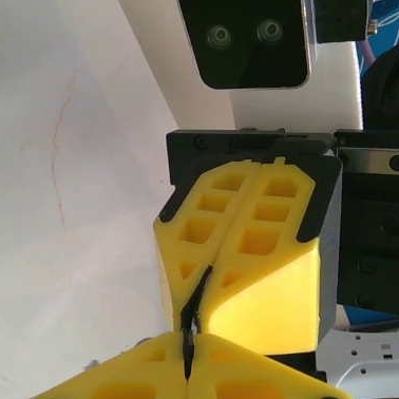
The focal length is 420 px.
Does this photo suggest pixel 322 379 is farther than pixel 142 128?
No

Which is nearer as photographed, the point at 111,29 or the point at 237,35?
the point at 237,35

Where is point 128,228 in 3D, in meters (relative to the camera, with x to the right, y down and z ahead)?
(-0.078, 0.032, 0.453)

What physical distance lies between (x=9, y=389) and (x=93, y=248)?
0.147 meters

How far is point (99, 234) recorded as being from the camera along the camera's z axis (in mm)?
406

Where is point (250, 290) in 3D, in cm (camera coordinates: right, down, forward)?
(1.3, 2.3, 10.3)

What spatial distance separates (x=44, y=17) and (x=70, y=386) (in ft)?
1.430

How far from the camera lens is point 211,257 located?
11.3 centimetres

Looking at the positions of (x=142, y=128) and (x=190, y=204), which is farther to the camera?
(x=142, y=128)

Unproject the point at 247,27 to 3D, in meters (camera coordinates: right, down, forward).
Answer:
(0.016, -0.058, 0.141)

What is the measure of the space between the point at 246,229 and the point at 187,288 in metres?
0.025

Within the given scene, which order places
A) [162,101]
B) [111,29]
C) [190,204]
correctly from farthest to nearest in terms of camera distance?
1. [162,101]
2. [111,29]
3. [190,204]

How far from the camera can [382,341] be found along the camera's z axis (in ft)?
1.385

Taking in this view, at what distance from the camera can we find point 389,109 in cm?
20.6

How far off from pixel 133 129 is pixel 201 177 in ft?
1.299

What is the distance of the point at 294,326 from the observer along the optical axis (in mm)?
112

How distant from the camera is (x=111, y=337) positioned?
1.254 feet

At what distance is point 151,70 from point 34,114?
0.320 meters

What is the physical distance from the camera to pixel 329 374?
40.9 centimetres

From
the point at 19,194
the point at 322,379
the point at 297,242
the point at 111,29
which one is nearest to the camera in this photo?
the point at 297,242

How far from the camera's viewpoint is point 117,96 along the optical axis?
508 mm

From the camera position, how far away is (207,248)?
0.116m

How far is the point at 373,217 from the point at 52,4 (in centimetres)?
41.8
